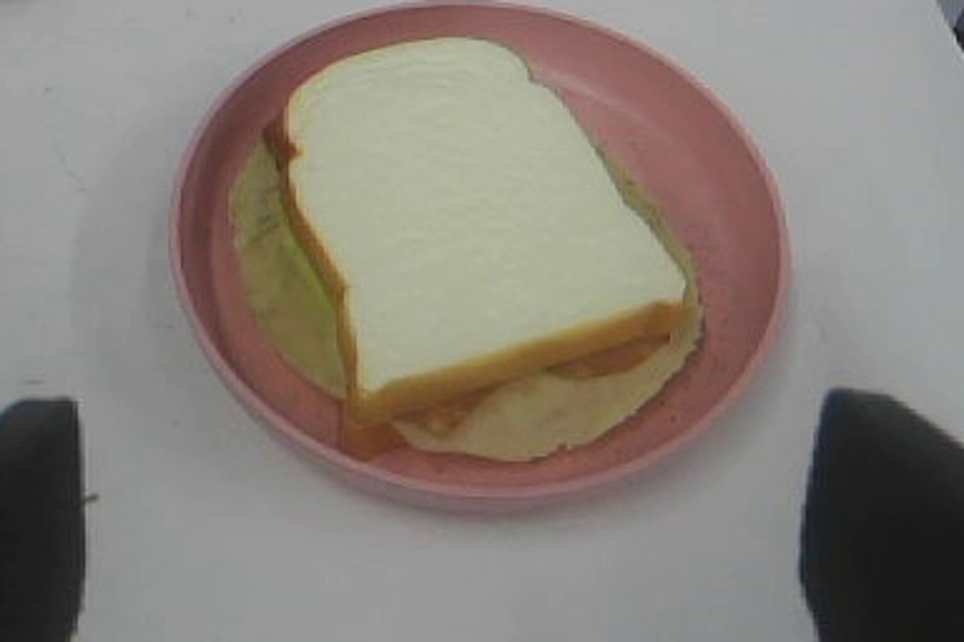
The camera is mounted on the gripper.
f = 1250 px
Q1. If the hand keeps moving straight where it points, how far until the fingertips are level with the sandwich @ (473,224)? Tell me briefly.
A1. The axial distance from the jaws to the sandwich @ (473,224) is 25.7 cm.

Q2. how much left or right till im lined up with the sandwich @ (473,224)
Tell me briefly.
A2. Measured left/right from the fingertips, the sandwich @ (473,224) sits 1.4 cm right.

